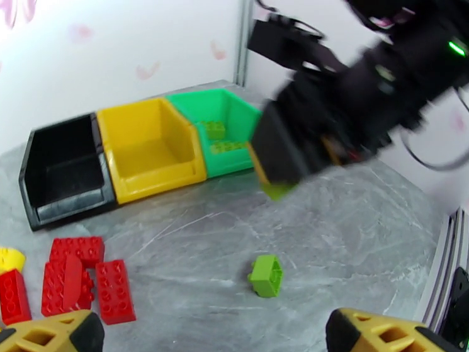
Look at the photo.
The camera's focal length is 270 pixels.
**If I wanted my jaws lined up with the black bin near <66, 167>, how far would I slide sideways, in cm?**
left: 25.3 centimetres

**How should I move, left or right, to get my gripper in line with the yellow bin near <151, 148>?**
left

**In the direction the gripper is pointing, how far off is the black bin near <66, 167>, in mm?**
315 millimetres

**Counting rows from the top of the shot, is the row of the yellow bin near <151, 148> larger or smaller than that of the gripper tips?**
smaller

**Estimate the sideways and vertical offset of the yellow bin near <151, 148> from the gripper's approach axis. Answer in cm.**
left: 11.0 centimetres; down: 4.5 centimetres

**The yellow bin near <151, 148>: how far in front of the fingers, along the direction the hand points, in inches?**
14.7 inches

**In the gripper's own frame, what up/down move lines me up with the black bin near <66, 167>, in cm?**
down: 5.2 centimetres

